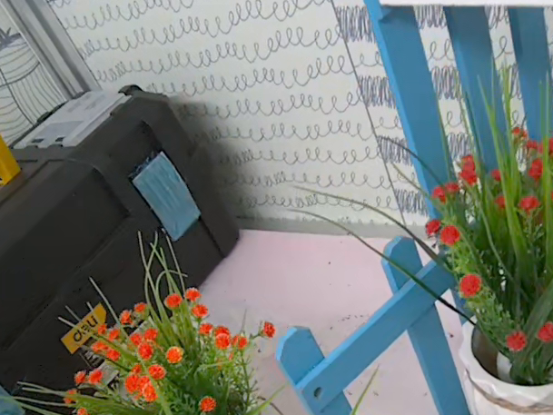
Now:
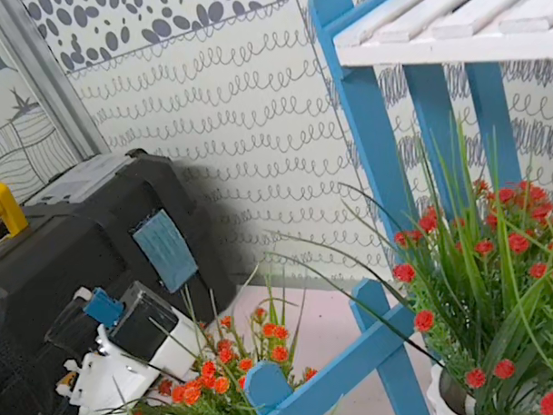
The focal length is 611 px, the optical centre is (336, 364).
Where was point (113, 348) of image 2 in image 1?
moved
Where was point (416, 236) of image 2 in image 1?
[455, 190]
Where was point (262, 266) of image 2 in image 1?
[265, 209]
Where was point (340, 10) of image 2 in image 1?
out of view
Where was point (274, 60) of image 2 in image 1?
out of view
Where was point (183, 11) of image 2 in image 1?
out of view
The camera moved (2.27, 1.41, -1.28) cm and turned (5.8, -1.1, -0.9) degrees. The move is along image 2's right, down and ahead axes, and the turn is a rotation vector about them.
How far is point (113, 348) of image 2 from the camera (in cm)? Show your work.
Match in image 1: it moved, so can't triangulate
Depth ≈ 32.8 cm
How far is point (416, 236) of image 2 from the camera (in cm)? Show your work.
Match in image 1: (455, 190)
Lens distortion: small, but non-square pixels can throw off triangulation
Depth ≈ 32.0 cm
